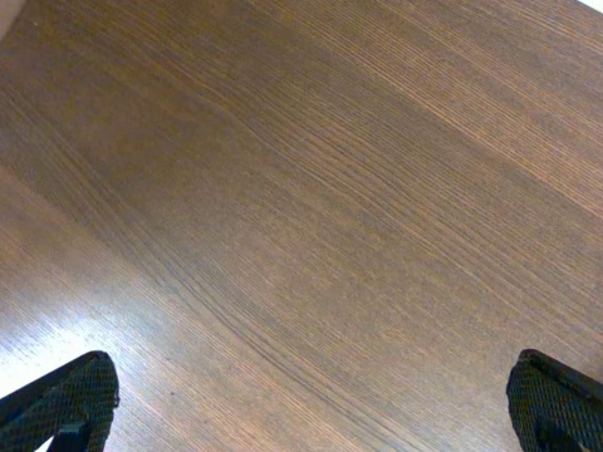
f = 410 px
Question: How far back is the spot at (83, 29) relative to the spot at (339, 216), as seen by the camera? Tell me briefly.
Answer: 61 mm.

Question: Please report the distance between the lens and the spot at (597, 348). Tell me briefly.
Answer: Close to 324 mm.

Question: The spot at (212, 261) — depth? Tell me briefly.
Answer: Roughly 390 mm.

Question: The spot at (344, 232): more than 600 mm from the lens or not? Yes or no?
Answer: No

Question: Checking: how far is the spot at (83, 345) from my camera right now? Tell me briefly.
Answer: Roughly 410 mm from the viewpoint.

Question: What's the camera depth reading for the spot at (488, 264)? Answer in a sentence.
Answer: I'd say 344 mm.

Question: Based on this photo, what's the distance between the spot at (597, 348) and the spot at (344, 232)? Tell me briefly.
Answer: Roughly 232 mm.

